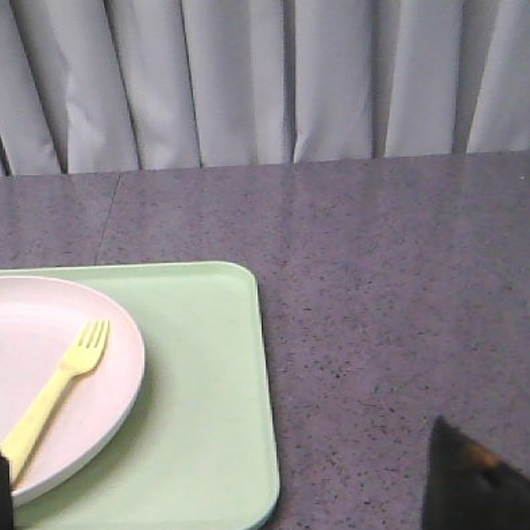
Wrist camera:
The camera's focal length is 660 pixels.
(1) is the plate at pixel <31, 316> on the gripper's right side
Solution: no
(2) The pale yellow fork at pixel <82, 358>, left of the hand or right of it?
Solution: left
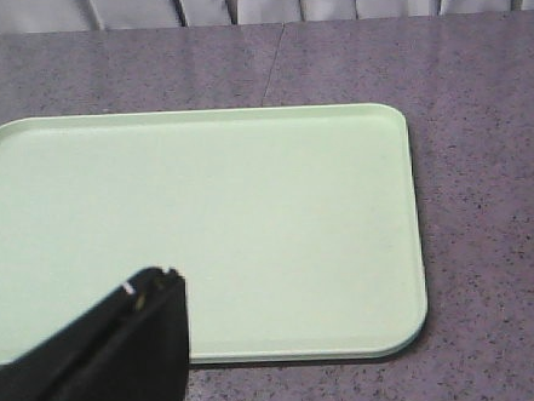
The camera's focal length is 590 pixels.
(3) is the light green rectangular tray at pixel <280, 210> on the gripper's right side
Solution: no
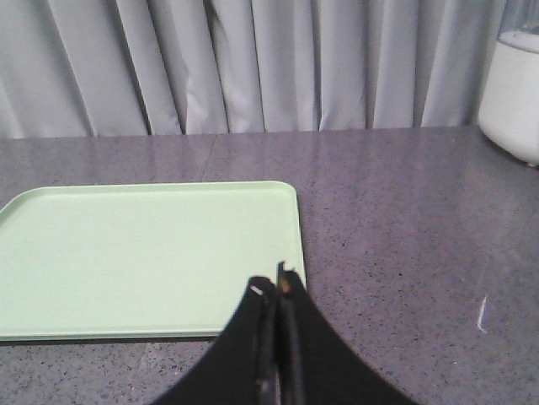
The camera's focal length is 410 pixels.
(4) is the light green rectangular tray at pixel <139, 261> on the gripper's right side
Solution: no
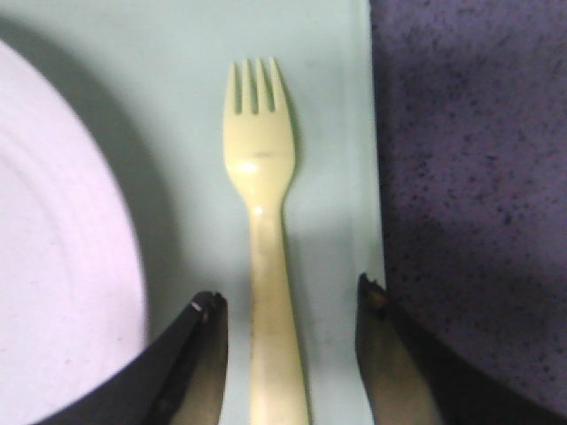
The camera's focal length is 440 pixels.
(5) is the light green rectangular tray at pixel <162, 53> on the gripper's right side
Solution: no
